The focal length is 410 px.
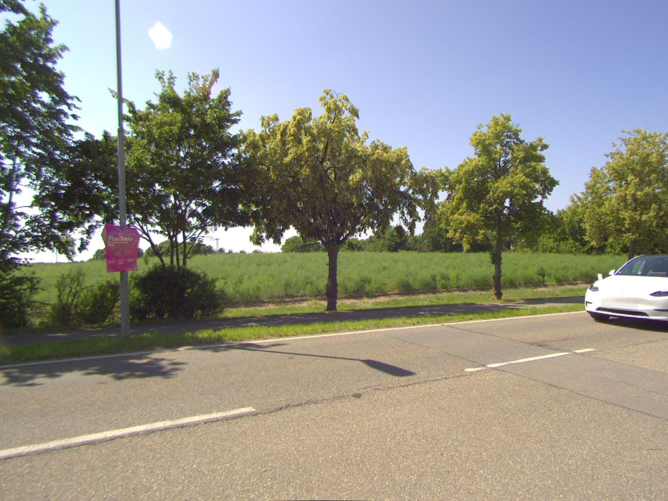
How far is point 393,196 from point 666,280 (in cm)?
805

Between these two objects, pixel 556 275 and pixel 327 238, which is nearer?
pixel 327 238

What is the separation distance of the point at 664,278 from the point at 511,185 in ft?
27.6

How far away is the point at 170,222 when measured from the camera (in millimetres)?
13126

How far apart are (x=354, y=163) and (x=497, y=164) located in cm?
997

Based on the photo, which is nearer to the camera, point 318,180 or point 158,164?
point 158,164

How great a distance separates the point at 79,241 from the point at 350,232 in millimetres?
9020

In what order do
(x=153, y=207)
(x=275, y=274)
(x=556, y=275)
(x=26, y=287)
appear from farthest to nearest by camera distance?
(x=556, y=275) > (x=275, y=274) > (x=153, y=207) > (x=26, y=287)

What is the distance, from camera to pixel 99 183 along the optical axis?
42.4 ft

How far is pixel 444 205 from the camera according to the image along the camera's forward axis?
2037 centimetres

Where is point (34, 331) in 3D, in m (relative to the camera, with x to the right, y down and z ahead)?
(-7.11, 1.86, 9.63)

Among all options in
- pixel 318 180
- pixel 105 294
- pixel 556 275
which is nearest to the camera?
pixel 105 294

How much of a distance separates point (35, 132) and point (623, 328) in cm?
1653

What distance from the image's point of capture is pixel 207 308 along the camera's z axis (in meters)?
13.3

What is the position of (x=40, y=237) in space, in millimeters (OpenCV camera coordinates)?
(-8844, -378, 12232)

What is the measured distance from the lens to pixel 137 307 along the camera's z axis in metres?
11.8

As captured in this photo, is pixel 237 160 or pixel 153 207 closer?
pixel 153 207

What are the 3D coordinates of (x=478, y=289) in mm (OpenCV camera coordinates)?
(8997, 2314, 25807)

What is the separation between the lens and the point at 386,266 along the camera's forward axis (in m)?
32.4

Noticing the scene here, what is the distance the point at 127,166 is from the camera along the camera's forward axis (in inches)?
413

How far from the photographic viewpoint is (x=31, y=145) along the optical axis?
11.7 meters

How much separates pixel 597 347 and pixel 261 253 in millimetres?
45755

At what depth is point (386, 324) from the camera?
883 centimetres
